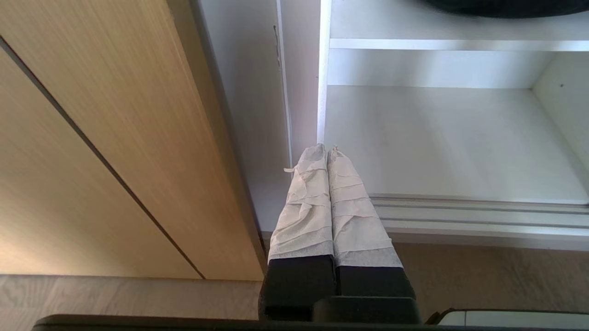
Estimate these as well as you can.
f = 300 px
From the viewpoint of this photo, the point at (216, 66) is 37.0 centimetres away.
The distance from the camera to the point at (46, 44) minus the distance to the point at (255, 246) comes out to -32.9 centimetres.
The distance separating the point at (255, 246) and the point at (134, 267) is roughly 30.2 centimetres.
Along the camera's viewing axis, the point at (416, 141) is 88.4 centimetres out.
